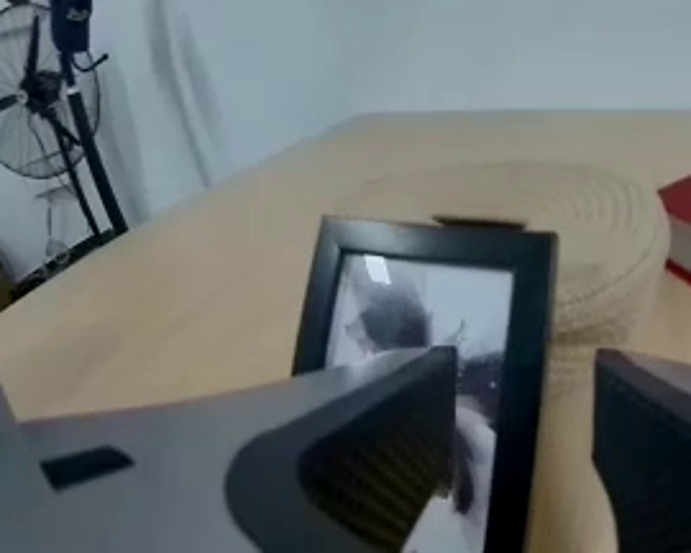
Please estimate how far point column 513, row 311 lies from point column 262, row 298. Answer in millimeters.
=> 285
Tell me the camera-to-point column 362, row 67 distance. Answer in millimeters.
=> 870
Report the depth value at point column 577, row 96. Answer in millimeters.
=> 596
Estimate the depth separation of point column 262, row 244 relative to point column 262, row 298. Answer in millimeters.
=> 90
